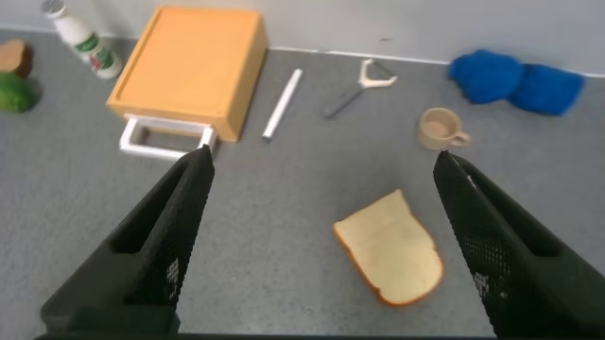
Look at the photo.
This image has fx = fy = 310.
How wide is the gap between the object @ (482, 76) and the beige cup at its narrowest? 5.3 cm
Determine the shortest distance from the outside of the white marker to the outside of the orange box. 3.5 cm
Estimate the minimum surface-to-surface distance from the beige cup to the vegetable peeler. 8.7 cm
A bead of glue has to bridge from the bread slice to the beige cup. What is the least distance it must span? 8.4 cm
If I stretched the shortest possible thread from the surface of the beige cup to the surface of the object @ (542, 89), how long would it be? 9.6 cm
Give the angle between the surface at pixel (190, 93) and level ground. 1 degree
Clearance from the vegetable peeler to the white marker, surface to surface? 5.9 cm
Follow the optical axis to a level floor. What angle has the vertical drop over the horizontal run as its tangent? 66 degrees
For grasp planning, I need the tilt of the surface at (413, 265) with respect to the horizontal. 1 degree
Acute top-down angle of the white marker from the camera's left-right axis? 69 degrees
